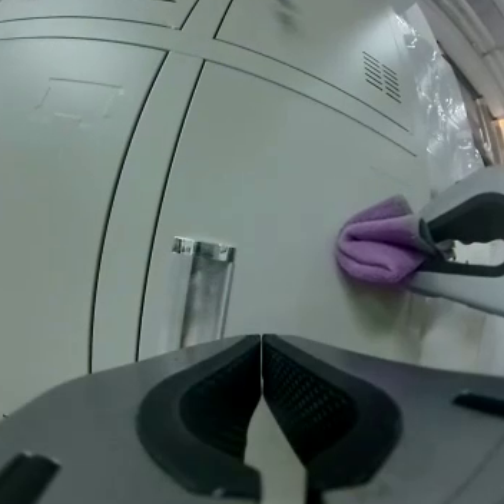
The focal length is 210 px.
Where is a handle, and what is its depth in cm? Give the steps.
Position in the image: (201, 288)
Opposite edges: (170, 293), (230, 295)
Apparent span = sqrt((230 - 170)^2 + (295 - 293)^2) = 60 px
Physical span ≈ 4.0 cm
Depth = focal length * physical span / apparent span = 210 * 4.0 / 60 = 14.0 cm
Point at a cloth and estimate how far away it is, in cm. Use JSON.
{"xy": [377, 245], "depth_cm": 13.9}
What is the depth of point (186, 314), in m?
0.133
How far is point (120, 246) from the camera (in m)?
0.123
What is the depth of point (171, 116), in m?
0.140
